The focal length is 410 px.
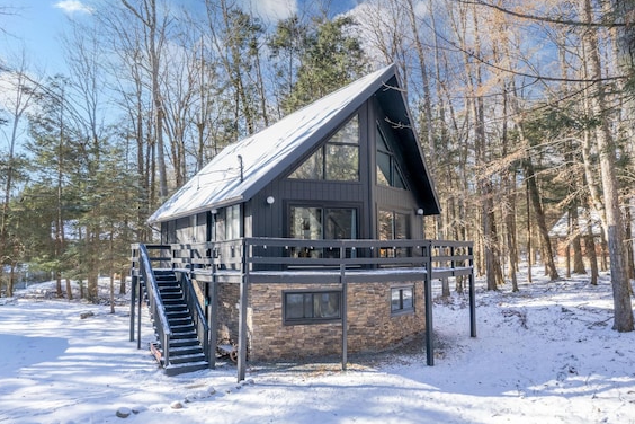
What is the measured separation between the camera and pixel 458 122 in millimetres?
24785

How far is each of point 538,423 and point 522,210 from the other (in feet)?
94.2

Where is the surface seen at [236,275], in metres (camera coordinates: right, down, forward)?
(-1.86, 1.47, 9.35)

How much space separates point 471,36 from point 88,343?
19.9 metres

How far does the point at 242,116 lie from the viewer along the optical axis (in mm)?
26326

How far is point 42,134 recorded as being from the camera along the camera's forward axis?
950 inches

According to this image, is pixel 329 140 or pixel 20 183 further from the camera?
pixel 20 183

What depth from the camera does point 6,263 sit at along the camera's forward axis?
2338cm

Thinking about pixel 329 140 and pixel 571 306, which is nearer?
pixel 329 140

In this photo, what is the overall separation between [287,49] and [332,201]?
18482mm

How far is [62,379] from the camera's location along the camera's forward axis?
9.38m

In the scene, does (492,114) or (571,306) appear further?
(492,114)

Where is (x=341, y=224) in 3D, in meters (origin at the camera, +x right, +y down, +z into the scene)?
(0.68, 0.37, 11.55)

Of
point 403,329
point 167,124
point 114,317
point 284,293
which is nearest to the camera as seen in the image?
point 284,293

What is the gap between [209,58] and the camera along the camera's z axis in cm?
2634

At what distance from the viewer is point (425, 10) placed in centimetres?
1943

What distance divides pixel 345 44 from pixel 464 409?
830 inches

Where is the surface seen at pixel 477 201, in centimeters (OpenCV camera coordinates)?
(742, -49, 1893)

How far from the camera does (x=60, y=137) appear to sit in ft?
80.4

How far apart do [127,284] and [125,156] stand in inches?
434

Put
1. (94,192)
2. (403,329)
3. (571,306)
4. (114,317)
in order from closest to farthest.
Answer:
(403,329)
(571,306)
(114,317)
(94,192)

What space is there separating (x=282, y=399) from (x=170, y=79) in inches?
931

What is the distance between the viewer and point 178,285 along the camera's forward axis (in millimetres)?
13054
